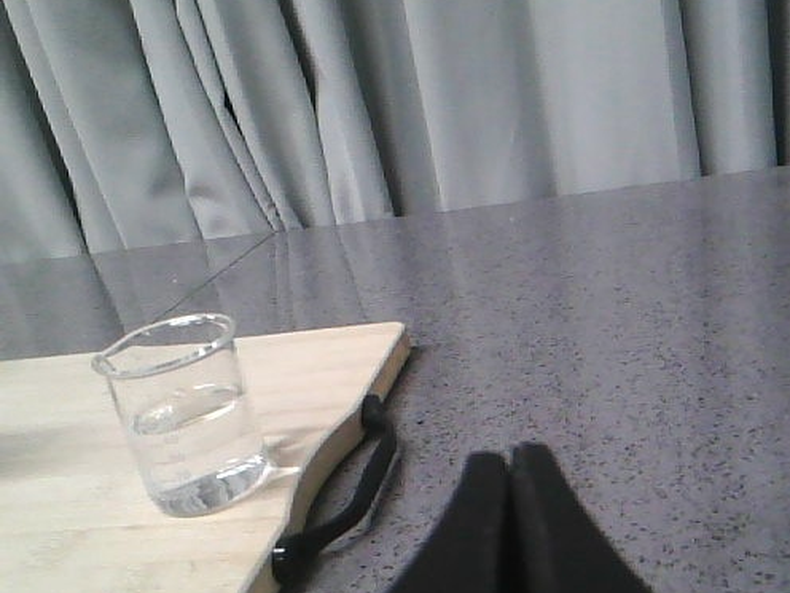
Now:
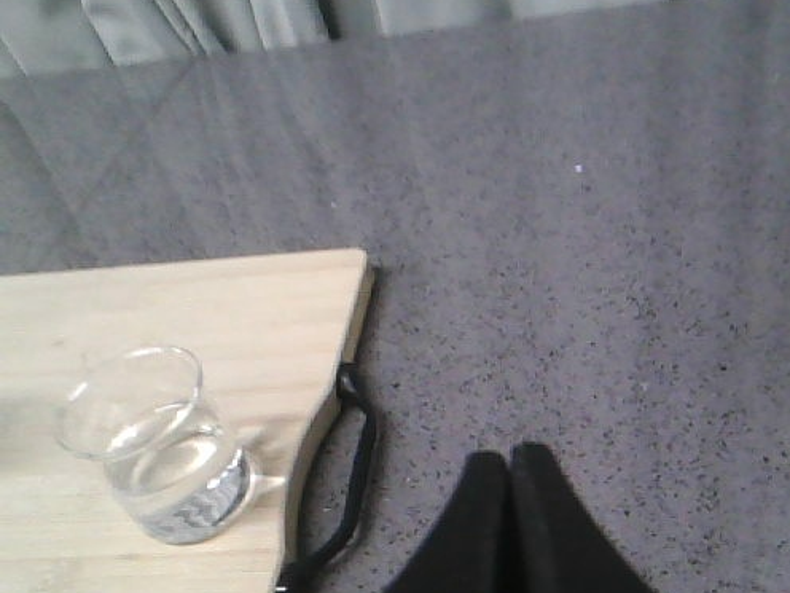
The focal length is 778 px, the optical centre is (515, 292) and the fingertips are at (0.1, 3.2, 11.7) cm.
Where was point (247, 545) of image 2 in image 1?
[252, 515]
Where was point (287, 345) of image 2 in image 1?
[319, 384]
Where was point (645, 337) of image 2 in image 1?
[671, 380]
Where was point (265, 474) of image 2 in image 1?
[280, 466]
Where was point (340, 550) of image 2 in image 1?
[345, 533]
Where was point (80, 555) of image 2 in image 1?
[86, 528]
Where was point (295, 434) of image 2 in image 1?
[315, 438]
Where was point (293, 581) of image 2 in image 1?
[293, 547]
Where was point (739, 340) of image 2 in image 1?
[767, 378]
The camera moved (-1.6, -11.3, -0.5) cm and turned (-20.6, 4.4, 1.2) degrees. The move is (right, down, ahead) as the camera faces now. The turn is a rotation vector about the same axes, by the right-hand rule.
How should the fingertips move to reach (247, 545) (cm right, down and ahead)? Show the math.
In image 1: (252, 515)
Lens distortion: small
Without the rotation = (252, 515) rotated by (20.6, -4.4, -1.2) degrees = (196, 237)
Disparity in y = 237 - 545 = -308 px
Pixels from centre = 237 - 292 = -55 px
Depth = (focal length · move down - pixels from centre · move ahead) / disparity = (778 · (-11.3) - (-55) · (-0.5)) / (-308) = (-8791.4 - 27.5) / (-308) = -8818.9 / (-308) = 28.6 cm
Right of the camera = (x - centre x) · depth / focal length = (247 - 515) · 28.6 / 778 = -9.9 cm
Down from the camera = (y - centre y) · depth / focal length = (545 - 292) · 28.6 / 778 = 9.3 cm
Offset = (right, down, depth) - fingertips = (-9.9, 9.3, 28.6) - (0.1, 3.2, 11.7) = (-10.0, 6.1, 16.9) cm
Would the fingertips close on that exact spot? no
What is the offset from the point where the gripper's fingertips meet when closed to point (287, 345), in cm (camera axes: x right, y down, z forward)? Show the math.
In image 1: (319, 384)
Lens distortion: small
Without the rotation = (319, 384) rotated by (20.6, -4.4, -1.2) degrees = (247, 104)
Disparity in y = 104 - 345 = -241 px
Pixels from centre = 104 - 292 = -188 px
Depth = (focal length · move down - pixels from centre · move ahead) / disparity = (778 · (-11.3) - (-188) · (-0.5)) / (-241) = (-8791.4 - 94) / (-241) = -8885.4 / (-241) = 36.9 cm
Right of the camera = (x - centre x) · depth / focal length = (287 - 515) · 36.9 / 778 = -10.8 cm
Down from the camera = (y - centre y) · depth / focal length = (345 - 292) · 36.9 / 778 = 2.5 cm
Offset = (right, down, depth) - fingertips = (-10.8, 2.5, 36.9) - (0.1, 3.2, 11.7) = (-10.9, -0.7, 25.2) cm
Would the fingertips close on that exact spot? no
